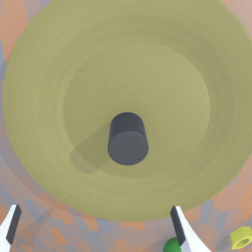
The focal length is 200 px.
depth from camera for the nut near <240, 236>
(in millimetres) 254
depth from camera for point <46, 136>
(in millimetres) 171
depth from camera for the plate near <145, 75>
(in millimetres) 155
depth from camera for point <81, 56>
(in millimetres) 144
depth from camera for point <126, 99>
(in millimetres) 163
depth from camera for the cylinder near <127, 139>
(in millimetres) 141
